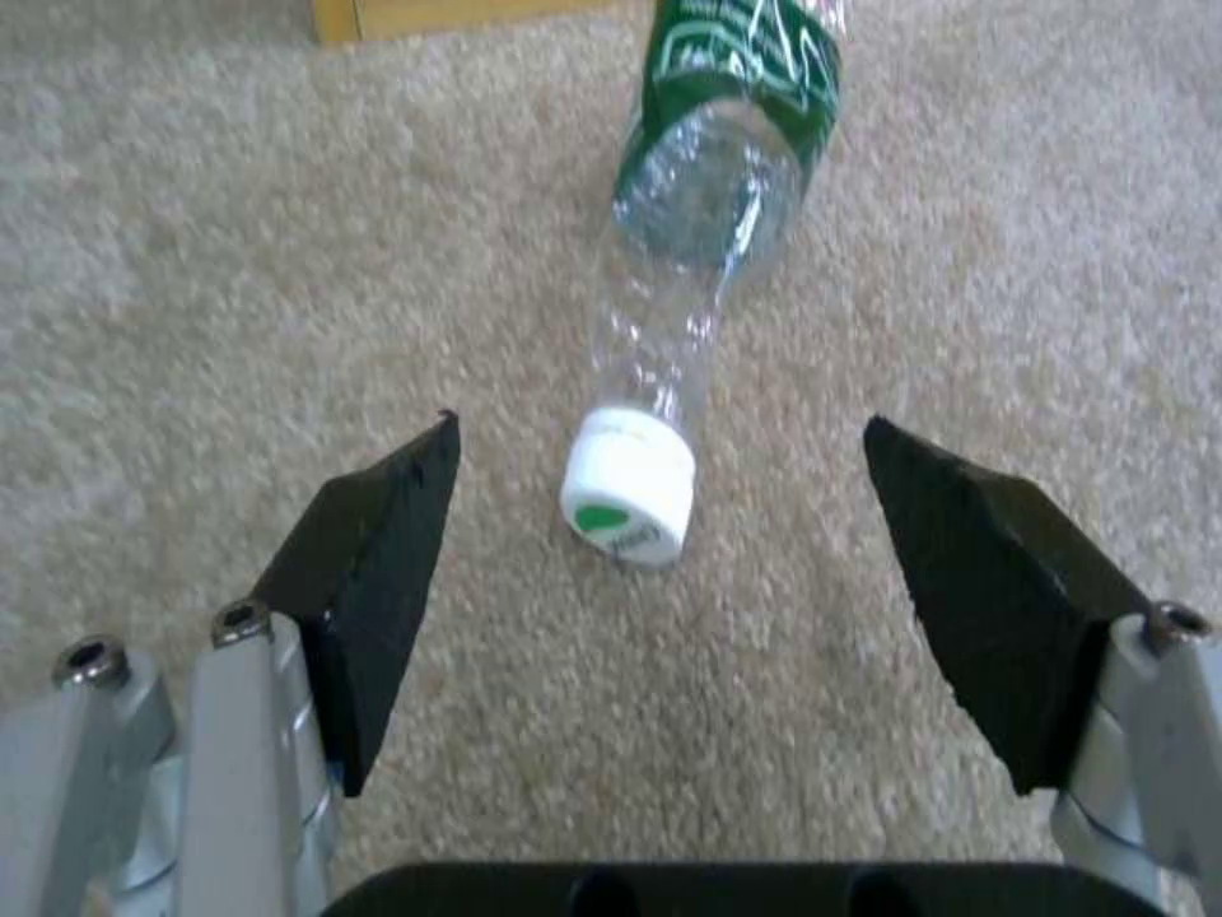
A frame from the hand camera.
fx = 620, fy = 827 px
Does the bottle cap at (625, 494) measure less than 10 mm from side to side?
no
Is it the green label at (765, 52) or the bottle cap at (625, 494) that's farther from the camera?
green label
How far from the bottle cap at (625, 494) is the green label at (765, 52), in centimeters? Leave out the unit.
11.1
